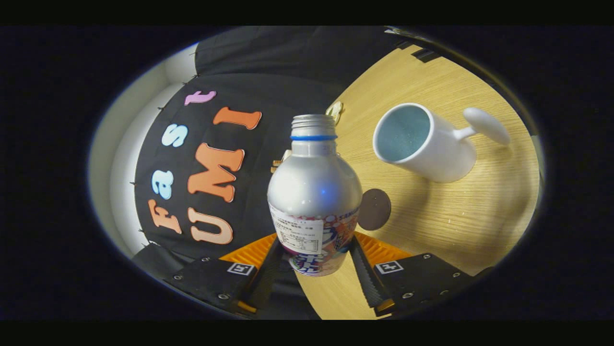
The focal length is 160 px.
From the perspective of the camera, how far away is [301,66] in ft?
1.851

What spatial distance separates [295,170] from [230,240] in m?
0.786

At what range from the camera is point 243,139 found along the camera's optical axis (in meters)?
0.633

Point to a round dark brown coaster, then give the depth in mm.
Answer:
(374, 209), 213 mm

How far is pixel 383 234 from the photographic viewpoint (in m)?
0.184

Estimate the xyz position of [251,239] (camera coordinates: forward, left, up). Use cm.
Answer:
(69.0, 29.4, -33.9)

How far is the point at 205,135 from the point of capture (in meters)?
0.582

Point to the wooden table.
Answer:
(455, 216)

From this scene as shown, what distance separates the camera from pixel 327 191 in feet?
0.277

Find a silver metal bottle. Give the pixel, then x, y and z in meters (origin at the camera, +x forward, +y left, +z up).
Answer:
(314,191), at (0.084, -0.002, -0.008)

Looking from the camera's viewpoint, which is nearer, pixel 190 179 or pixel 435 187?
pixel 435 187

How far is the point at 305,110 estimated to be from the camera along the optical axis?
2.229 feet

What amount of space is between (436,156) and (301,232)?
0.113m

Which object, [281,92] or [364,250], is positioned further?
[281,92]

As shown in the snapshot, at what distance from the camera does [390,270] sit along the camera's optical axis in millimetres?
63

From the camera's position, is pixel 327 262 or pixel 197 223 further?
pixel 197 223

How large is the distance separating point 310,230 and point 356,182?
0.145 feet

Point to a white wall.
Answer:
[124,159]

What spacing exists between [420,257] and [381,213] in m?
0.134

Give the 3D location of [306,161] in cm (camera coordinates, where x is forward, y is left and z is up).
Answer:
(9.0, 0.2, 1.2)

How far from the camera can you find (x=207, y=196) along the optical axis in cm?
61.7

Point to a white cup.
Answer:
[422, 142]
